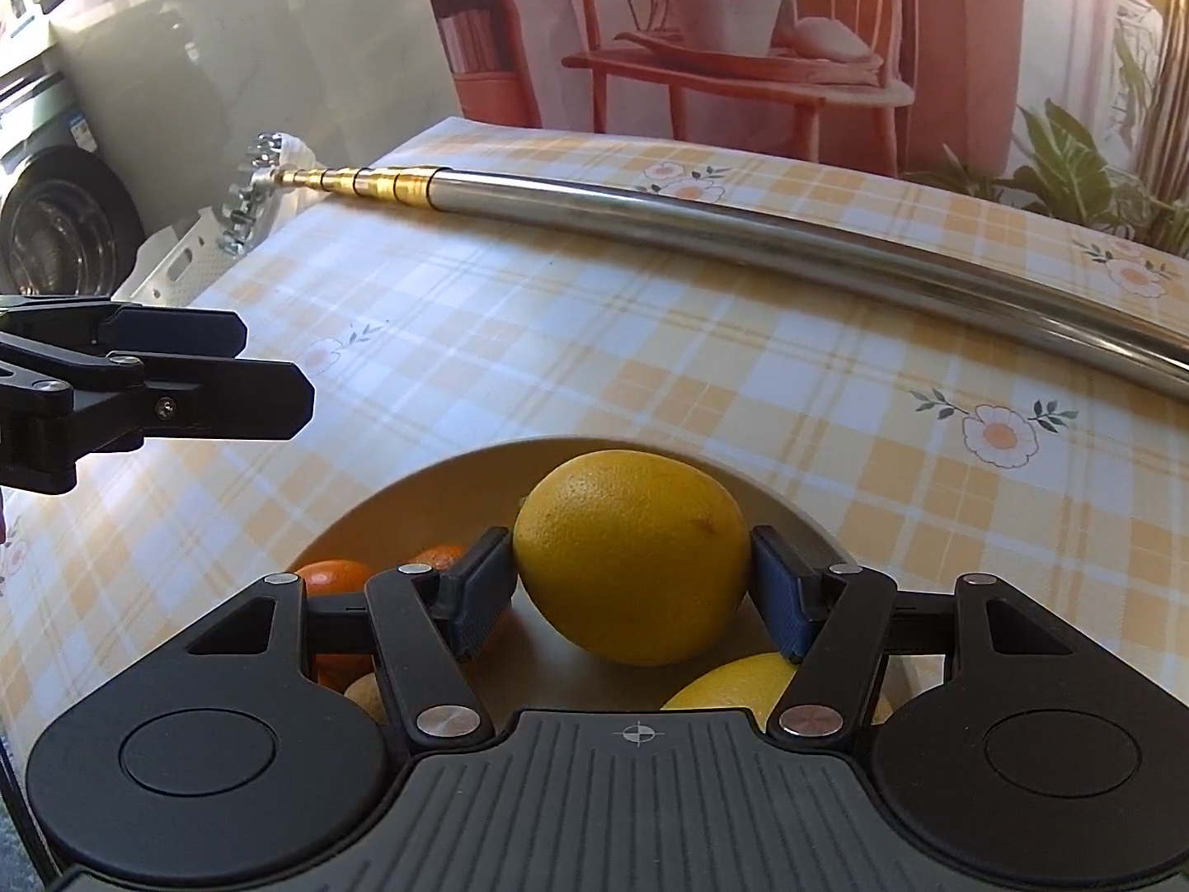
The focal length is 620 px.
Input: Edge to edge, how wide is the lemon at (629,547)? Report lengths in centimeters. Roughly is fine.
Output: Close to 5cm.
